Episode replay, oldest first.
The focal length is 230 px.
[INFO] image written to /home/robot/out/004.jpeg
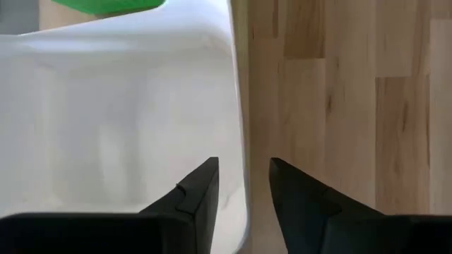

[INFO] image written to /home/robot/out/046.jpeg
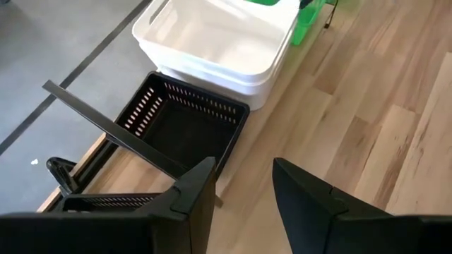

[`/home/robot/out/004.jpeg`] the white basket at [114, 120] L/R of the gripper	left
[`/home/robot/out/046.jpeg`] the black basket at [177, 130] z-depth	14.3 inches
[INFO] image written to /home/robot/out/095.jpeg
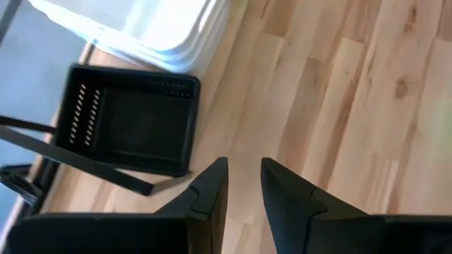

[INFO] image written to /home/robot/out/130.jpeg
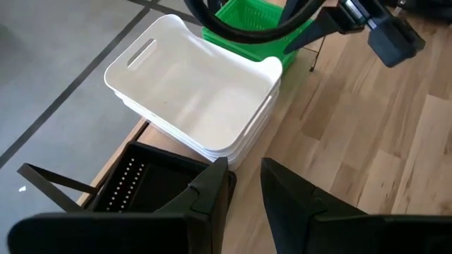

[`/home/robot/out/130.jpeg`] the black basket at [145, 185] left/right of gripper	left
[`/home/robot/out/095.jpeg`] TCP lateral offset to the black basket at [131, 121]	left by 6.0 inches
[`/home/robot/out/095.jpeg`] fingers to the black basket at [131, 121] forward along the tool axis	8.7 inches
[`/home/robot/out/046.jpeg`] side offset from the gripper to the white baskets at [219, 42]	left by 1.0 inches
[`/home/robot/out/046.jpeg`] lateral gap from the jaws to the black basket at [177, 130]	left by 3.6 inches
